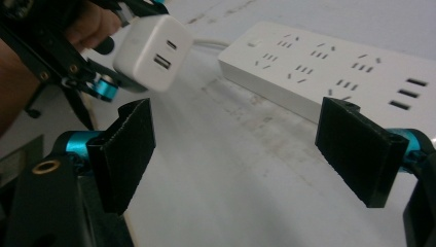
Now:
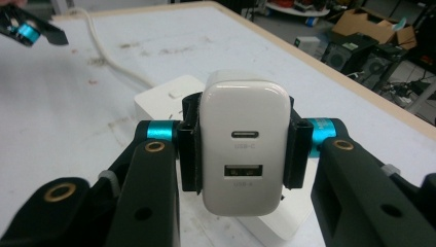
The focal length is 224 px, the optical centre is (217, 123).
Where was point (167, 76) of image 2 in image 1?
[239, 33]
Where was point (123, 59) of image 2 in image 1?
[195, 32]
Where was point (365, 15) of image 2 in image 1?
out of view
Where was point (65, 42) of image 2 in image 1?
moved
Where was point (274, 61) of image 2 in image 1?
out of view
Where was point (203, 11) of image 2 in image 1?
out of view
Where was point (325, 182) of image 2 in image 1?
on the gripper
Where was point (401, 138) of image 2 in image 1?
out of view
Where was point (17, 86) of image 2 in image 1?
hidden
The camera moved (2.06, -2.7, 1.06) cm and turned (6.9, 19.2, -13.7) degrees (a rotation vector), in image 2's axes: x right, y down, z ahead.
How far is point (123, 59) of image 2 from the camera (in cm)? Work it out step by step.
In image 1: (195, 32)
Lens distortion: small
Corrected for the turn = (195, 32) rotated by (-6.9, -19.2, 13.7) degrees = (138, 45)
Parallax in x = 138 − 123 = 15 px
Pixels from centre = 138 − 217 = -79 px
Depth = (focal length × move right − pixels from centre × move ahead) / parallax = (224 × 2.06 − (-79) × 1.06) / 15 = (461.44 − (-83.74)) / 15 = 545.18 / 15 = 36.3 cm
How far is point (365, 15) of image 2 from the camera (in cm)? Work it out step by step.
In image 1: out of view, so can't triangulate
Depth ≈ 200.2 cm
